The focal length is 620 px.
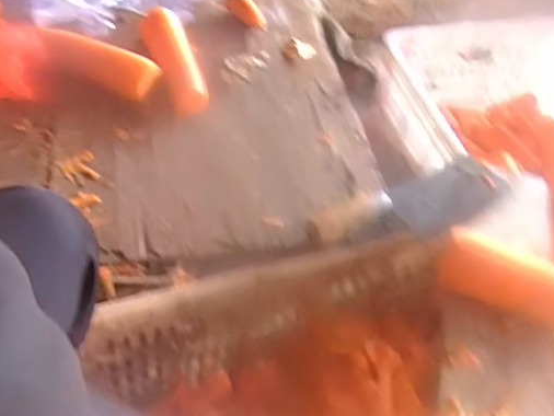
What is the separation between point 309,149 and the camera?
2.540 feet

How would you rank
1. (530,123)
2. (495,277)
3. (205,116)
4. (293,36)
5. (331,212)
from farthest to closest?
(530,123) > (293,36) > (205,116) > (331,212) > (495,277)

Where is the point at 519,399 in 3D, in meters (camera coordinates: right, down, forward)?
(0.205, 0.162, 0.554)

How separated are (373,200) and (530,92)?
1.974ft

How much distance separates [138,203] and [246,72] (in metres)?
0.273

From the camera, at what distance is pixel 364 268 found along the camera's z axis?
69.3 cm

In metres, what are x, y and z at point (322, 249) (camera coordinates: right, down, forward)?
(0.048, 0.044, 0.673)

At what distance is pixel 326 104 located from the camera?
82.6cm

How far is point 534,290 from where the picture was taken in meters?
0.597

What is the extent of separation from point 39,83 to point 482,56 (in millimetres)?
707

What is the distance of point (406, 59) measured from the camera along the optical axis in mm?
1042

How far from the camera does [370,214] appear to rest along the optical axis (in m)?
0.670

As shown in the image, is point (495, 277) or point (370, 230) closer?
point (495, 277)

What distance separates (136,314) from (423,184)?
357 mm

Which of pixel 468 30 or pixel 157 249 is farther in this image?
pixel 468 30

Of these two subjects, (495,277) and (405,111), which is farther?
(405,111)

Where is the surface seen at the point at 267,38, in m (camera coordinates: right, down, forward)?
(-0.014, -0.249, 0.902)

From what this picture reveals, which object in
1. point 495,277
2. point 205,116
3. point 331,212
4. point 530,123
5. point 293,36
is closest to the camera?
point 495,277

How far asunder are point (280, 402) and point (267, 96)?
0.386 m

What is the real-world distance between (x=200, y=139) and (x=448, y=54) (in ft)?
1.648

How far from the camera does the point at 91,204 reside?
2.176 ft

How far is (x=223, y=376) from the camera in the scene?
0.726m

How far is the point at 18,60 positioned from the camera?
2.412 ft
